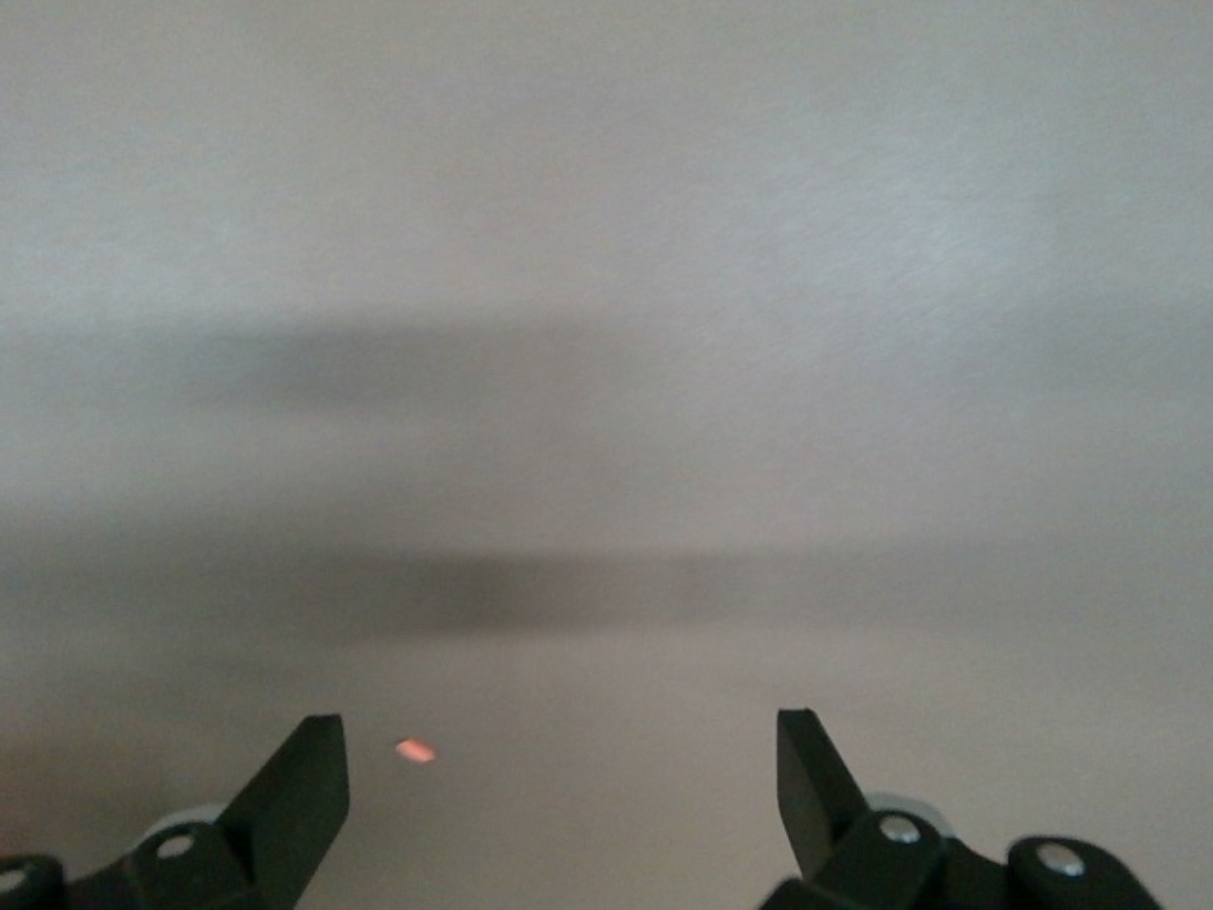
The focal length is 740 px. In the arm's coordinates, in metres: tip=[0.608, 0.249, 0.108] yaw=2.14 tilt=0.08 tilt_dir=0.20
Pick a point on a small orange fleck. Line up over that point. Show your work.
Small orange fleck: pixel (414, 749)
Where the gripper would land: (587, 564)
Error right in the image ≈ -0.069 m
Error up in the image ≈ -0.077 m
Image right, in the arm's axes = (cos(yaw), sin(yaw)) = (cos(2.14), sin(2.14)) = (-0.539, 0.842)
Image up, in the arm's axes = (-sin(yaw), cos(yaw)) = (-0.842, -0.539)
Move = error right × image right + error up × image up = -0.069 × (-0.539, 0.842) + (-0.077) × (-0.842, -0.539) = (0.102, -0.017) m
Target = tip + move = (0.608, 0.249) + (0.102, -0.017) = (0.710, 0.232) m
Distance to move = √(0.102² + (-0.017)²) = 0.103 m
Lined up before moving (within 0.02 m)? 0.103 ≥ 0.02, so no
